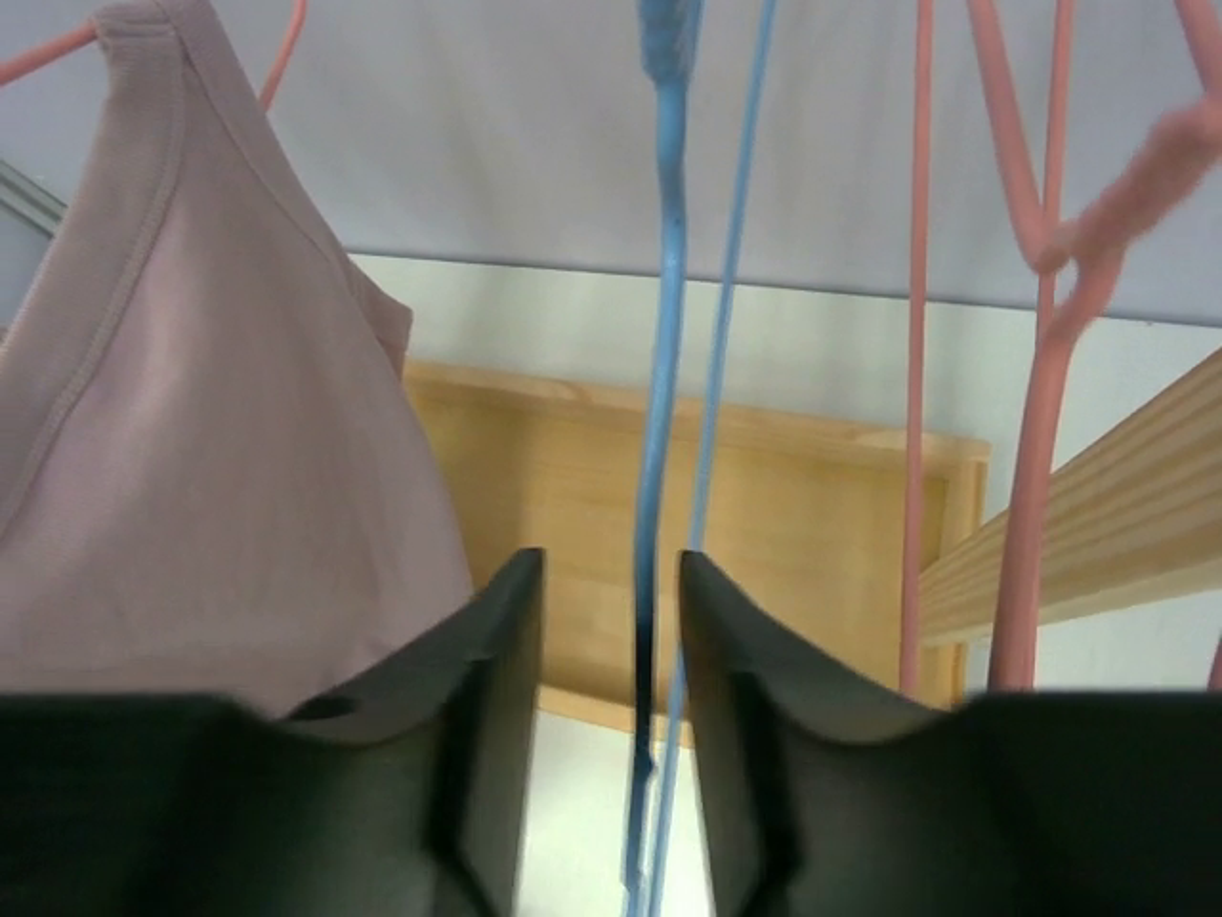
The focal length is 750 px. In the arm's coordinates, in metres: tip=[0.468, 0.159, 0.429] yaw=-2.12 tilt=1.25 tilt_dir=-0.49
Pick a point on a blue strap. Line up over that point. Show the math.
Blue strap: pixel (760, 42)
Going straight down, the gripper lands at: (726, 703)
Error right in the image ≈ 0.052 m
Error up in the image ≈ 0.318 m
Image right, in the arm's axes = (cos(yaw), sin(yaw)) = (cos(-2.12), sin(-2.12)) = (-0.522, -0.853)
Image up, in the arm's axes = (-sin(yaw), cos(yaw)) = (0.853, -0.522)
Move = error right × image right + error up × image up = 0.052 × (-0.522, -0.853) + 0.318 × (0.853, -0.522) = (0.244, -0.210) m
Goal = tip + move = (0.468, 0.159) + (0.244, -0.210) = (0.712, -0.051) m
Length of the move = √(0.244² + (-0.210)²) = 0.322 m
Lined up to begin with (within 0.02 m)? 0.322 ≥ 0.02, so no
